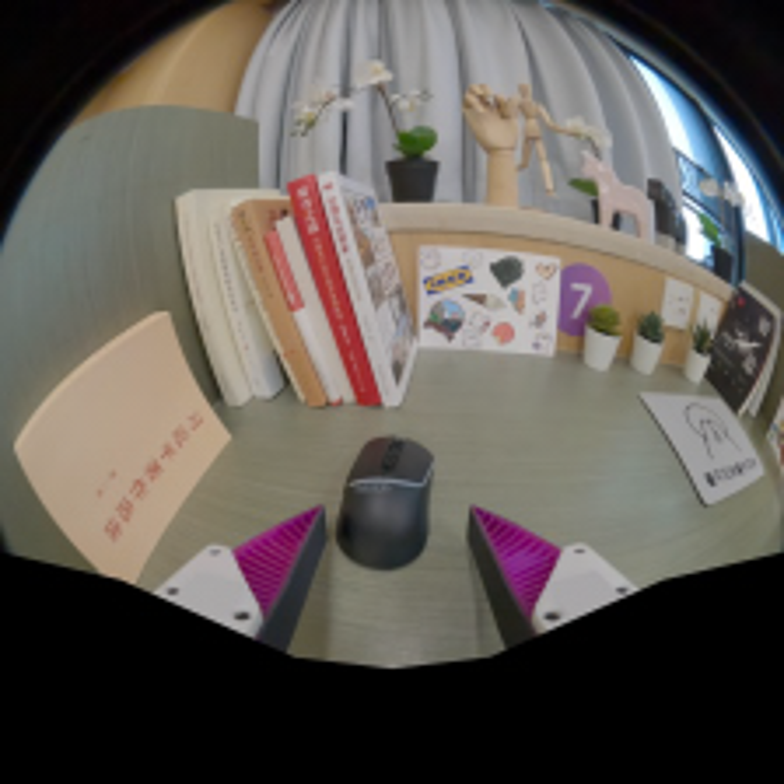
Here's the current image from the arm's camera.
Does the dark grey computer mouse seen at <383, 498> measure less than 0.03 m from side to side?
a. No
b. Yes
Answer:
a
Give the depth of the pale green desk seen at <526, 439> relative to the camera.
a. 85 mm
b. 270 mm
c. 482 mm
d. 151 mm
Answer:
b
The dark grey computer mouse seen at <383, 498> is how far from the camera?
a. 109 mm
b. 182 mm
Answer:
b
